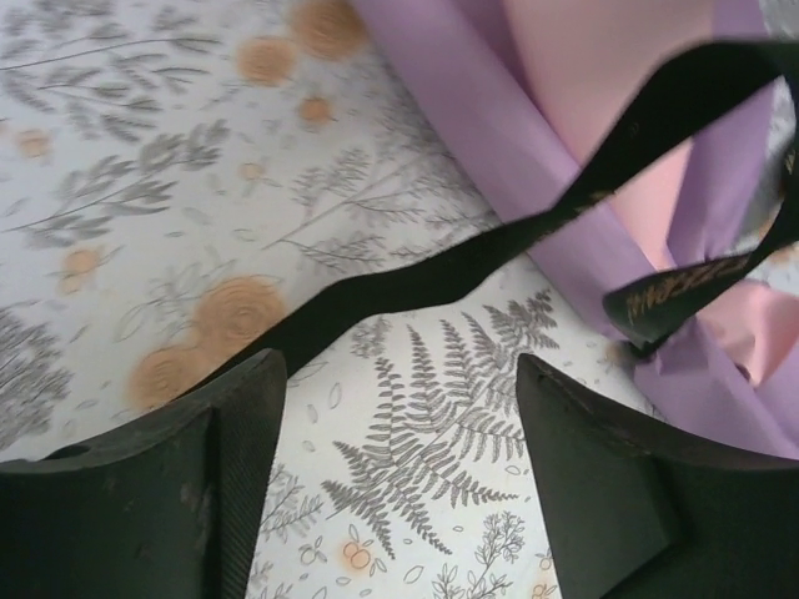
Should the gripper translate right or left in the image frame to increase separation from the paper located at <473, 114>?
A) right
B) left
B) left
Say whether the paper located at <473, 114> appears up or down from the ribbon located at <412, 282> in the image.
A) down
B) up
B) up
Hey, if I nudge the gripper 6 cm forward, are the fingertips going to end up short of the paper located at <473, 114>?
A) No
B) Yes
B) Yes
